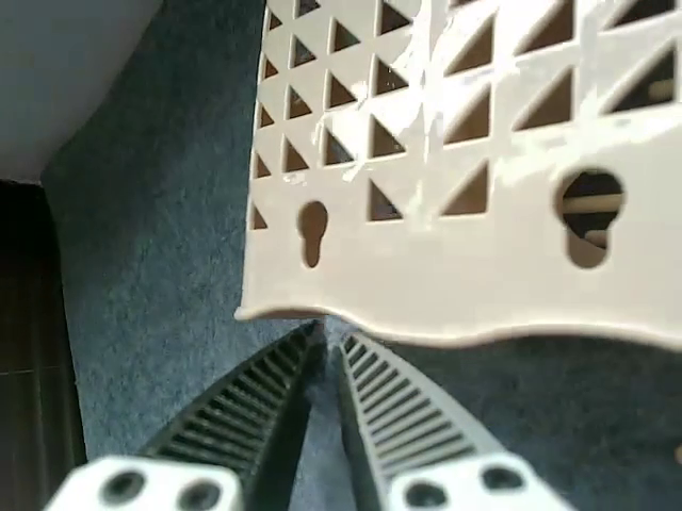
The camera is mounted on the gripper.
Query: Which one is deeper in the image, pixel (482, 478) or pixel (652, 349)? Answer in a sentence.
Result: I think pixel (652, 349).
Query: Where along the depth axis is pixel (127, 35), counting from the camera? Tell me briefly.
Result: 376 millimetres, roughly.
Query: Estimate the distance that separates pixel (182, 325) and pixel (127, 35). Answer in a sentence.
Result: They're about 230 millimetres apart.
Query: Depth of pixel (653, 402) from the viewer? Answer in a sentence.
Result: I'd say 149 millimetres.
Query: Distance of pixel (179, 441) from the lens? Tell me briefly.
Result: Depth: 87 millimetres.
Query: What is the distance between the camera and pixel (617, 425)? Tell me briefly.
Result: 156 millimetres.
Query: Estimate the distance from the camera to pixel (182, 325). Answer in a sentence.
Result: I'd say 343 millimetres.
